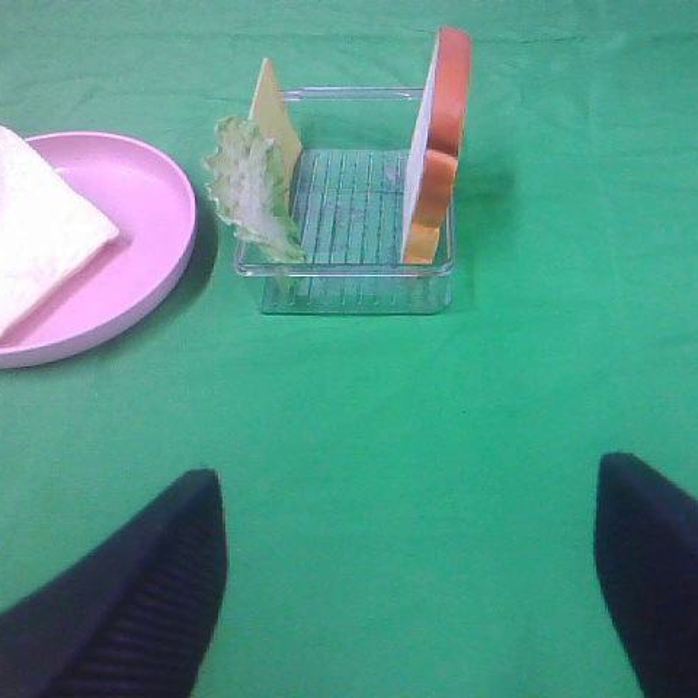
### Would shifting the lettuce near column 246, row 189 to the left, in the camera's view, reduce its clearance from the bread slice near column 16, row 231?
yes

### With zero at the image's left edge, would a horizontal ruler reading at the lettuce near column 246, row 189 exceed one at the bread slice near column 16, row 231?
yes

